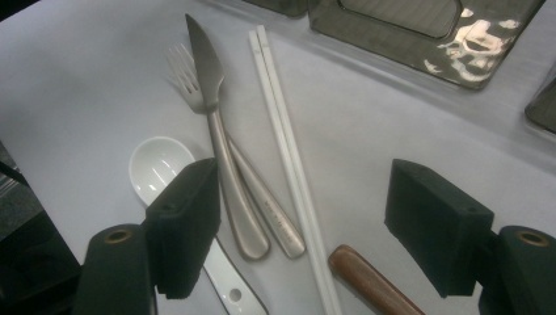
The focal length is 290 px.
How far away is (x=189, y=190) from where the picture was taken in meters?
0.08

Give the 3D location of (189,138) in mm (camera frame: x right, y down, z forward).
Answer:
(-68, -15, 218)

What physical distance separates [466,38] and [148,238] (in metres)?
0.20

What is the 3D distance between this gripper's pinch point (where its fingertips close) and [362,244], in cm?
7.5

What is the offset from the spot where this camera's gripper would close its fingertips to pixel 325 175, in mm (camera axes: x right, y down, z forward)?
(22, 5, 73)

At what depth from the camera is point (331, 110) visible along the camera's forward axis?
21.0cm

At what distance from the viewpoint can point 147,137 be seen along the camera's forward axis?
0.740 feet

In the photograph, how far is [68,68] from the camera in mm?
286

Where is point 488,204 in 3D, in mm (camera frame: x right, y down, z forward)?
(120, 26, 161)

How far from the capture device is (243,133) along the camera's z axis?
0.699 ft

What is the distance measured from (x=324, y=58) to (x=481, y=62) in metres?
0.11

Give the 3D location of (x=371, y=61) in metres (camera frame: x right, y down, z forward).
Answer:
(0.076, -0.078, 0.228)

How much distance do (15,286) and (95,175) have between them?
0.12 metres

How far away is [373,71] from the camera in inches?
8.77

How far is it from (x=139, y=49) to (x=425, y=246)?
30.4 cm

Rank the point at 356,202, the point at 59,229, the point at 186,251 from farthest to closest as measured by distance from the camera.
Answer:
1. the point at 59,229
2. the point at 356,202
3. the point at 186,251

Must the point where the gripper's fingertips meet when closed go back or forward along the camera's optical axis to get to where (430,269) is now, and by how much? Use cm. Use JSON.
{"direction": "back", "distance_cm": 3.5}

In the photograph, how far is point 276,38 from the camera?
26.0 cm

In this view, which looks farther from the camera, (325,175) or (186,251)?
(325,175)

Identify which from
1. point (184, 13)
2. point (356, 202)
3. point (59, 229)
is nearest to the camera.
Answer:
point (356, 202)

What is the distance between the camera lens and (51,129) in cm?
24.7

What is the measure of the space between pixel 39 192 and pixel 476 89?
0.33 meters

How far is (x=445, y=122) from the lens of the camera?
191 millimetres

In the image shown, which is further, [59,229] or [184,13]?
[184,13]

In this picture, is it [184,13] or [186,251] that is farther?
[184,13]

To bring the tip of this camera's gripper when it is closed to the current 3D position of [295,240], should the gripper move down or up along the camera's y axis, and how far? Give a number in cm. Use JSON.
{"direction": "down", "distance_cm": 4.2}

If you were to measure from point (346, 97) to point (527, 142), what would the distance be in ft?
0.38
